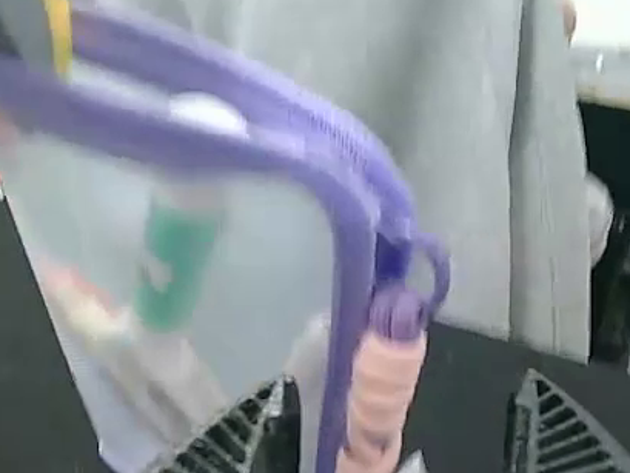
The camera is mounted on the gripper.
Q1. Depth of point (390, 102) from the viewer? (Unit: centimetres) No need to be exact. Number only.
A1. 60

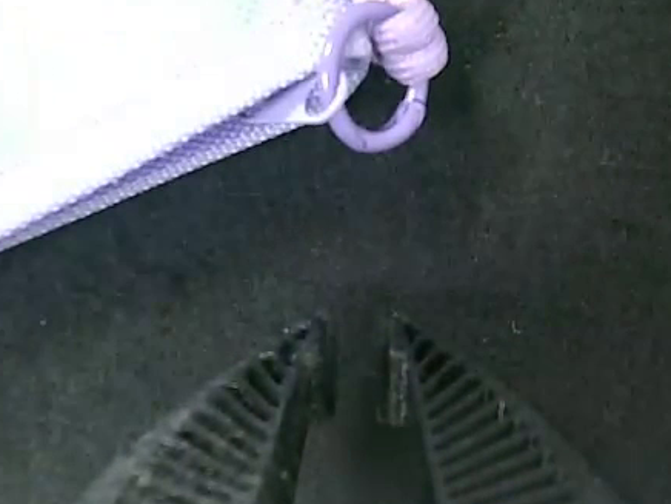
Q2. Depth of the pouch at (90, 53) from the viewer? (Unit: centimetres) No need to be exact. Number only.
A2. 15

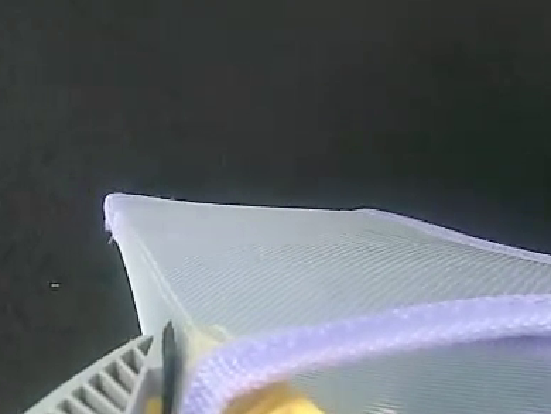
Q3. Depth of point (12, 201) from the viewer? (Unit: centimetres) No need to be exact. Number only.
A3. 32

